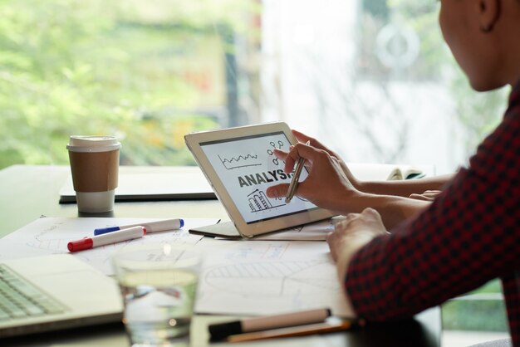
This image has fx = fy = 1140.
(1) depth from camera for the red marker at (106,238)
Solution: 5.1 feet or so.
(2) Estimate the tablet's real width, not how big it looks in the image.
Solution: It measures about 0.6 feet.
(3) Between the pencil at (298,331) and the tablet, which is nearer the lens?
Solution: the pencil
